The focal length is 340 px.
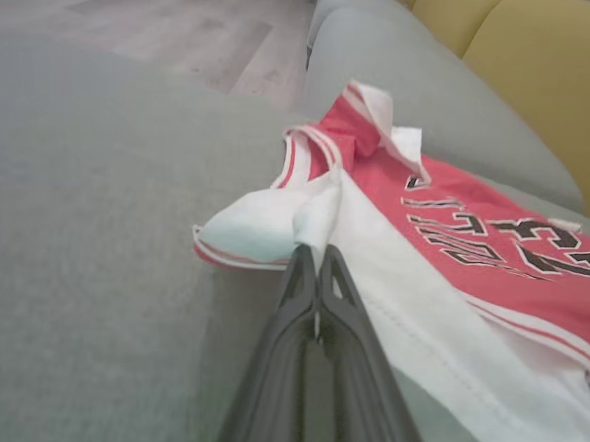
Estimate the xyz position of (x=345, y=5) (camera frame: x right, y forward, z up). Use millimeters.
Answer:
(209, 1403, 895)

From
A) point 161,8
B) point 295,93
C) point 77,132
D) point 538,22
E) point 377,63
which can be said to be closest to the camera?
point 77,132

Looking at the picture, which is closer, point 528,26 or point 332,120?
point 332,120

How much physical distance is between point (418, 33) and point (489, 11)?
1.267 feet

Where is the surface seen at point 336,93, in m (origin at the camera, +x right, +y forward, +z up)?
(0.079, 0.633, 0.238)

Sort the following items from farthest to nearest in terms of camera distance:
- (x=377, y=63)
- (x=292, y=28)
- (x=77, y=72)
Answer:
(x=292, y=28) > (x=377, y=63) > (x=77, y=72)

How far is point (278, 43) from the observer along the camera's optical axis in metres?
1.882

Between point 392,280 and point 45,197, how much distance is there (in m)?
0.194

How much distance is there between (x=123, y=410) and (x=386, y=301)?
0.370ft

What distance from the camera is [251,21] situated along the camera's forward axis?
2034 mm

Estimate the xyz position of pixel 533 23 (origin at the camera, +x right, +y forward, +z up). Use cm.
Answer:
(77.0, 104.2, 64.3)

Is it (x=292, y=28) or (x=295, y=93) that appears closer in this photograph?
(x=295, y=93)

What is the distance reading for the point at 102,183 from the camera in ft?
0.704

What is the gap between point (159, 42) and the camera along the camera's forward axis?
138.3 cm

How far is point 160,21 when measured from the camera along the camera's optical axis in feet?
5.115

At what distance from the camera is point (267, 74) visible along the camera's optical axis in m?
1.492

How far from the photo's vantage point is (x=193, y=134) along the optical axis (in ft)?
0.925

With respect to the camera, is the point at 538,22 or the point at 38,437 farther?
the point at 538,22

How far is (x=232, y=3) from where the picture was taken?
2.193 m

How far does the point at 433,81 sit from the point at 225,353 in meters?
0.775

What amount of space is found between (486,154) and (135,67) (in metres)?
0.556

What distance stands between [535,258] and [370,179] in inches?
5.61

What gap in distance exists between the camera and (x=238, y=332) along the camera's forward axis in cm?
16.9
